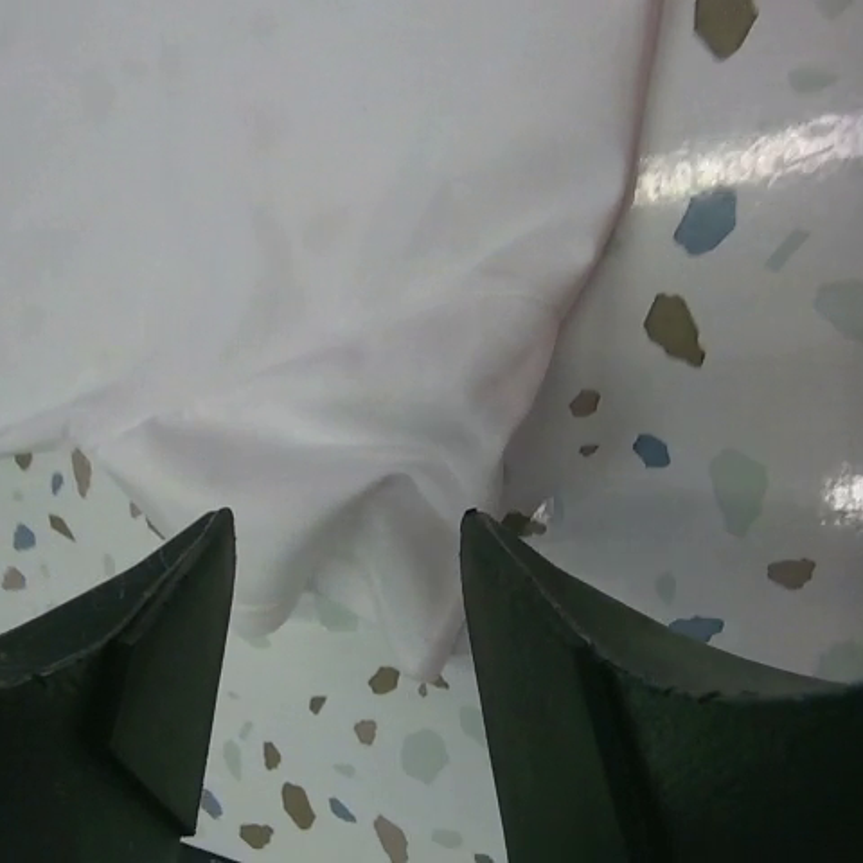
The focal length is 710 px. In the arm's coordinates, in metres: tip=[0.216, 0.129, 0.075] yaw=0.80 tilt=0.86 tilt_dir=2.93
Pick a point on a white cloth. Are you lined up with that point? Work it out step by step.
White cloth: at (252, 250)
Where the gripper would land if lowered straight down: (455, 477)
Gap right in the image ≈ -0.078 m
Gap up in the image ≈ 0.064 m
Image right, in the arm's axes = (cos(yaw), sin(yaw)) = (cos(0.80), sin(0.80)) = (0.697, 0.717)
Image up, in the arm's axes = (-sin(yaw), cos(yaw)) = (-0.717, 0.697)
Move = gap right * image right + gap up * image up = -0.078 * (0.697, 0.717) + 0.064 * (-0.717, 0.697) = (-0.100, -0.011) m
Target = tip + move = (0.216, 0.129) + (-0.100, -0.011) = (0.116, 0.118) m
Length of the move = sqrt((-0.100)^2 + (-0.011)^2) = 0.101 m
Lined up (within 0.02 m)? 0.101 >= 0.02, so no
